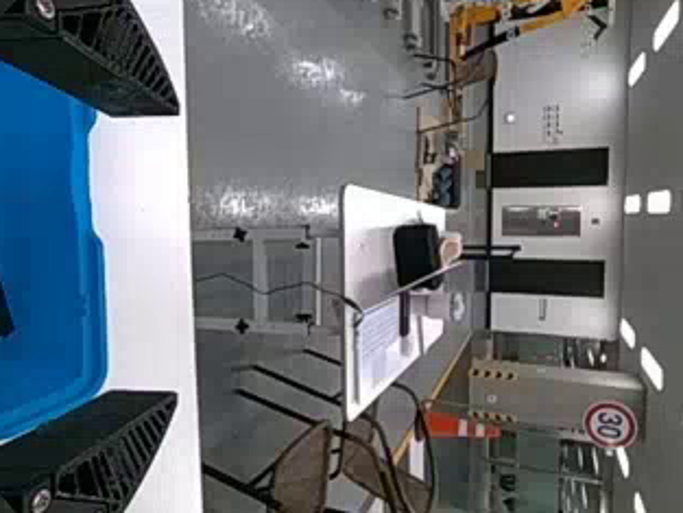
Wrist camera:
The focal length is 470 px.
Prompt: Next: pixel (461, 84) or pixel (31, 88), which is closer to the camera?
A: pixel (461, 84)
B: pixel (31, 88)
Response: B

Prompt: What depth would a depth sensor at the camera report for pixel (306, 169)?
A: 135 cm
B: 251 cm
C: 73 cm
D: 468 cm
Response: B

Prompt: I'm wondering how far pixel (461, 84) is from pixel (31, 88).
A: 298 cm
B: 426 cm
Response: B

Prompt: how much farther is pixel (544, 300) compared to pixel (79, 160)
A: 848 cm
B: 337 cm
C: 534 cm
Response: A

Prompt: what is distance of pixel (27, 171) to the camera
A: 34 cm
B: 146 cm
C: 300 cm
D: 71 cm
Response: A

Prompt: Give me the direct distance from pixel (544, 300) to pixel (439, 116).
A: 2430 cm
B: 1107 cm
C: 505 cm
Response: C

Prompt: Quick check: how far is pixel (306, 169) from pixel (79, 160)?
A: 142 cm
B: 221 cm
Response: B

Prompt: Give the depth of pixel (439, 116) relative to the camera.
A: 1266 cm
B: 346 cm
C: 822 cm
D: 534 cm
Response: D

